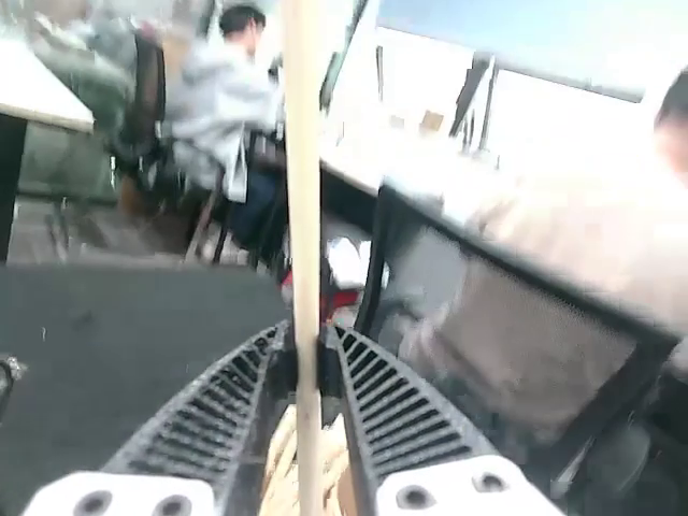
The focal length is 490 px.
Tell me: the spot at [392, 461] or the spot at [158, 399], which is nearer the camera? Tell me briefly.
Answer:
The spot at [392, 461] is nearer.
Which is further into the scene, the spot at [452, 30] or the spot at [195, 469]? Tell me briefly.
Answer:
The spot at [452, 30], by depth.
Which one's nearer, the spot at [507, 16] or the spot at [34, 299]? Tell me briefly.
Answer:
The nearer one is the spot at [34, 299].
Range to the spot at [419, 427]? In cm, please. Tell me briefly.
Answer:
It's roughly 9.1 centimetres from the lens.
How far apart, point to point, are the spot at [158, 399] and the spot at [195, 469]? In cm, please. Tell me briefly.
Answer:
About 41.0 centimetres.
